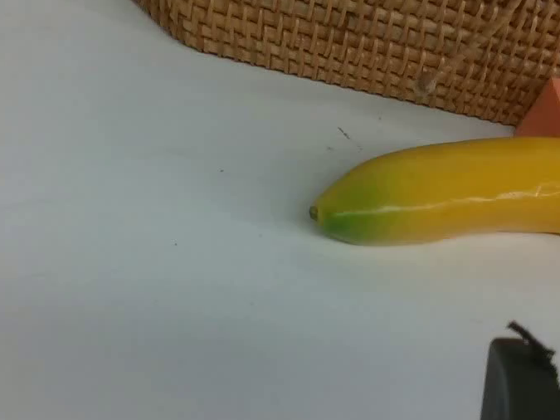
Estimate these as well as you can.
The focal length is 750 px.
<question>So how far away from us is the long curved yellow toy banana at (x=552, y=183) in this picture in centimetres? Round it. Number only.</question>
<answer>27</answer>
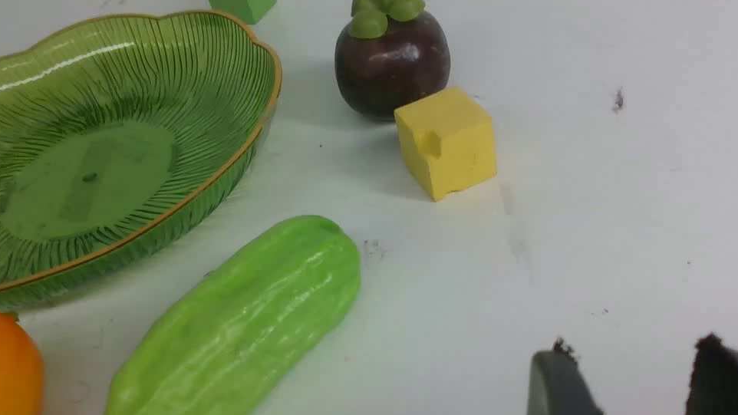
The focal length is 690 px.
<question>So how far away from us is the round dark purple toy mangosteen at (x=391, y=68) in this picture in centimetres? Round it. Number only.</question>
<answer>36</answer>
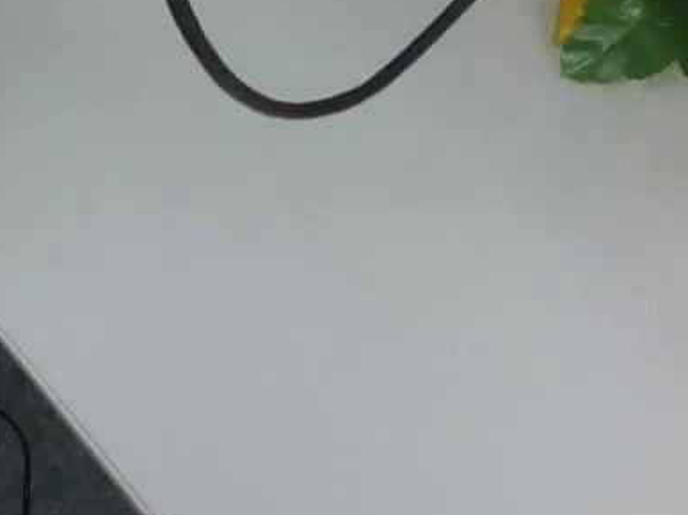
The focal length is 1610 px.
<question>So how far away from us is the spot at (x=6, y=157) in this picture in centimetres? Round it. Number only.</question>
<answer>55</answer>
